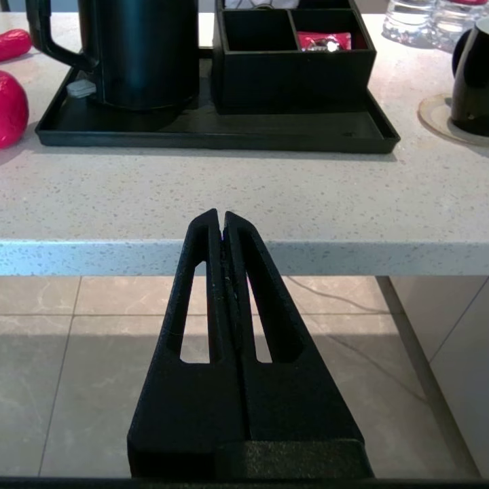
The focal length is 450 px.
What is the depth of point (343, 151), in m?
0.45
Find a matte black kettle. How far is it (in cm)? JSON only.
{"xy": [138, 32], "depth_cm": 45.4}
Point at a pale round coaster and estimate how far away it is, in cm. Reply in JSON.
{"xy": [435, 107], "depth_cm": 51.3}
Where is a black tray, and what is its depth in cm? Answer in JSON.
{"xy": [350, 128], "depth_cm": 48.2}
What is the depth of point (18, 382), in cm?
129.1
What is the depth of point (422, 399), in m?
1.22
